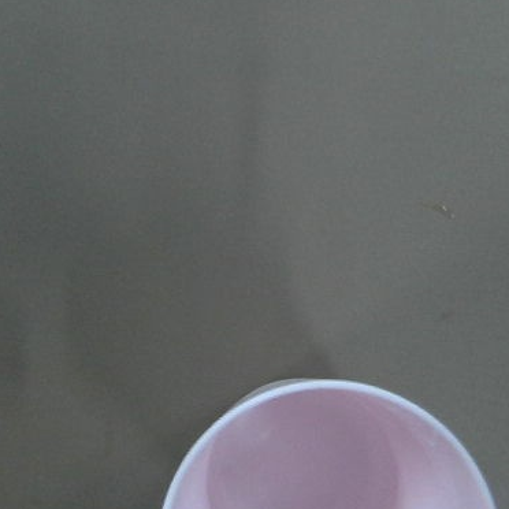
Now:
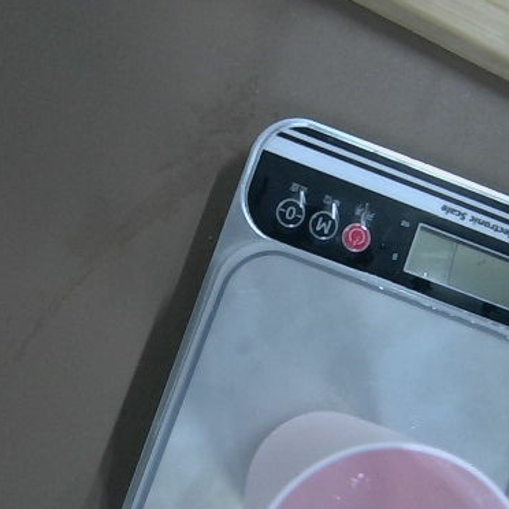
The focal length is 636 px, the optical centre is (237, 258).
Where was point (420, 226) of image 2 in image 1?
out of view
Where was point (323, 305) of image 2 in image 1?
out of view
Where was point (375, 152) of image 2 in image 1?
out of view
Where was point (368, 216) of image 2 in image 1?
out of view
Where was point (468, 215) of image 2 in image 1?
out of view
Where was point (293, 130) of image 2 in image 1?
out of view
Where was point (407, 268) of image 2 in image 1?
out of view
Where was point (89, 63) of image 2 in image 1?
out of view
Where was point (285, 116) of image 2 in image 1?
out of view
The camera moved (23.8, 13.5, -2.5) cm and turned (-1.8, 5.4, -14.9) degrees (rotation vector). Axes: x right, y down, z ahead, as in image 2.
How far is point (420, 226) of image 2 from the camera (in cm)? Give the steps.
Match in image 1: out of view, so can't triangulate
Estimated depth ≈ 26.4 cm
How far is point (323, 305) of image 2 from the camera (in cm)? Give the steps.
Match in image 1: out of view, so can't triangulate
Estimated depth ≈ 24.3 cm
